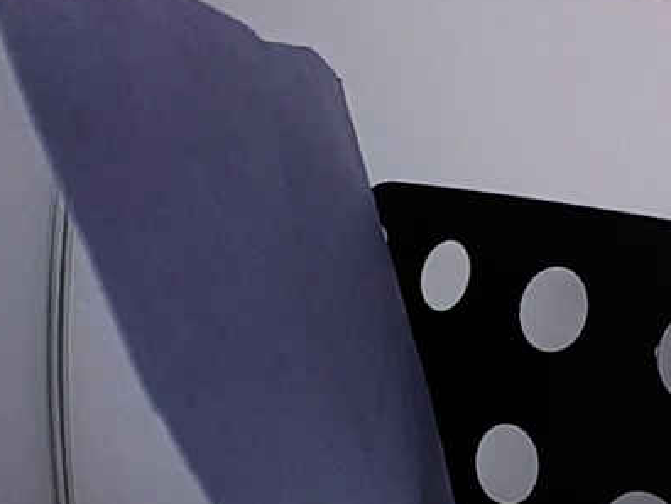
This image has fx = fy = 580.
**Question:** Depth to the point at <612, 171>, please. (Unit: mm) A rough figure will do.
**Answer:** The camera sees the point at <612, 171> at a depth of 482mm.

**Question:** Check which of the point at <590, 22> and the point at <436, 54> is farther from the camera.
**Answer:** Given the point at <590, 22> and the point at <436, 54>, the farther one from the lens is the point at <436, 54>.

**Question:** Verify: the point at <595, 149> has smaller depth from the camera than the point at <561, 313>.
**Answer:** No.

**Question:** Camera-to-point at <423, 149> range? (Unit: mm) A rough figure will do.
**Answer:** The photo places the point at <423, 149> at a depth of 570mm.

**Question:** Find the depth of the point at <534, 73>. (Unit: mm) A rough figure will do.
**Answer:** The point at <534, 73> lies at roughly 511mm from the camera.

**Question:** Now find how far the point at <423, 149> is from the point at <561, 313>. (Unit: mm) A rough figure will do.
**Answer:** In the real scene, the point at <561, 313> and the point at <423, 149> are separated by 449mm, point to point.

